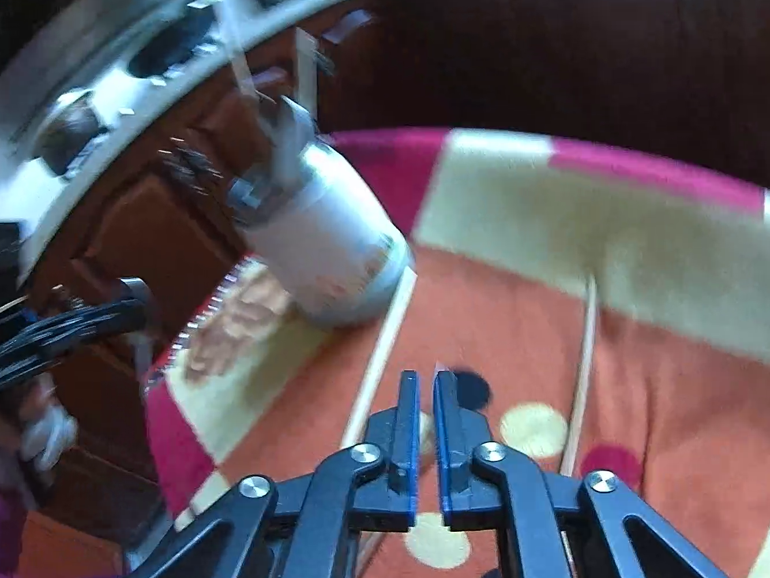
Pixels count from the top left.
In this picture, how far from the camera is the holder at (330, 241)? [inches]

9 inches.

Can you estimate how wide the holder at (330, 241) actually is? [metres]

0.09 metres.

